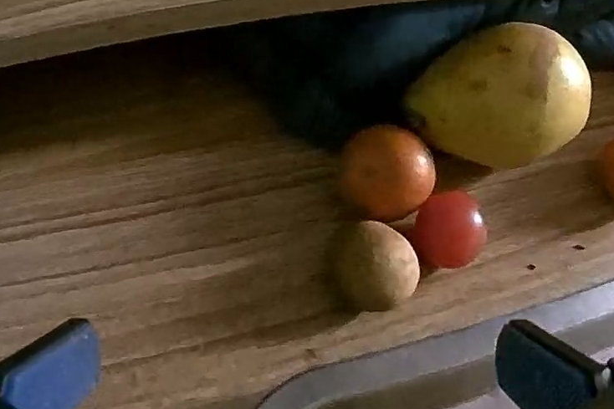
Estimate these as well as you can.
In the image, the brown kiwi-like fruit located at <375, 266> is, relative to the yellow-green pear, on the left.
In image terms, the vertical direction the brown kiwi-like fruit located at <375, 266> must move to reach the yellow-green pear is up.
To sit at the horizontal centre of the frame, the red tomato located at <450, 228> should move left.
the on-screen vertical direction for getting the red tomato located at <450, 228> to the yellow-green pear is up
